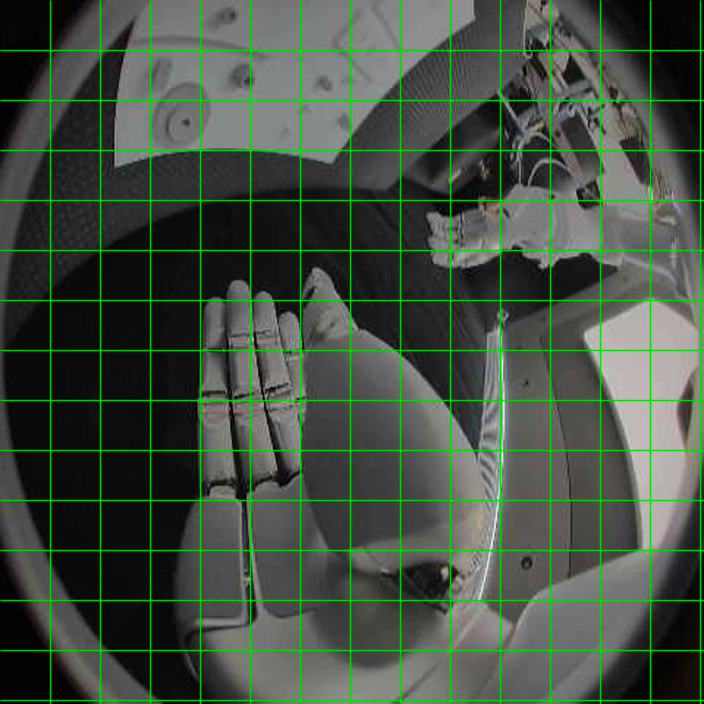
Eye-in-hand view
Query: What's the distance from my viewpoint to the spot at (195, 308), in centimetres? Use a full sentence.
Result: The distance between the lens and the spot at (195, 308) is 40.8 cm.
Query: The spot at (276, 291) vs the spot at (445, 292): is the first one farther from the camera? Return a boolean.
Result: False
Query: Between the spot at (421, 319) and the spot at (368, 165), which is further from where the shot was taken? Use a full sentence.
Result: Of the two, the spot at (368, 165) and the spot at (421, 319), the farther is the spot at (421, 319).
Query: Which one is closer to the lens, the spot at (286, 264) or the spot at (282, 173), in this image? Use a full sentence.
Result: The nearer to the camera, of the spot at (286, 264) and the spot at (282, 173), is the spot at (282, 173).
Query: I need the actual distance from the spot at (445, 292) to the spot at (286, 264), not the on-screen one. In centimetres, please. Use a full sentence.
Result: The distance of the spot at (445, 292) from the spot at (286, 264) is about 149.5 cm.
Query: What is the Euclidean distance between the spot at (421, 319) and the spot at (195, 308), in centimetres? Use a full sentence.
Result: Between the spot at (421, 319) and the spot at (195, 308), the distance is 111.3 cm.
